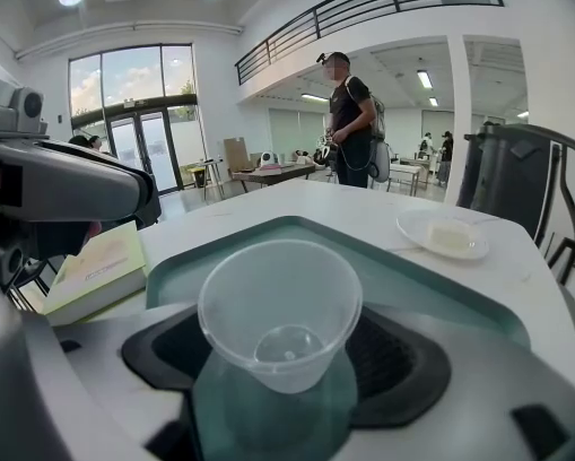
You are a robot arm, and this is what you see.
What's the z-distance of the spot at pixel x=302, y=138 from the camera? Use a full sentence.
Looking through the camera, the spot at pixel x=302, y=138 is about 636.1 cm away.
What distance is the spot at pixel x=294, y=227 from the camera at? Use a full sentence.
The z-distance from the camera to the spot at pixel x=294, y=227 is 28.9 cm.
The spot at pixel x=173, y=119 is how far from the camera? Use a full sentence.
From the lens, the spot at pixel x=173, y=119 is about 369.3 cm away.
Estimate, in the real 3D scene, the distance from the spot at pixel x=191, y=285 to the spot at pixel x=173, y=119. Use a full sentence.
Measured point to point, the spot at pixel x=191, y=285 and the spot at pixel x=173, y=119 are 571.4 cm apart.
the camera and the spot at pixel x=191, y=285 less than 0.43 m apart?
yes
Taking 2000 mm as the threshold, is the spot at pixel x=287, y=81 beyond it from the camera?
yes
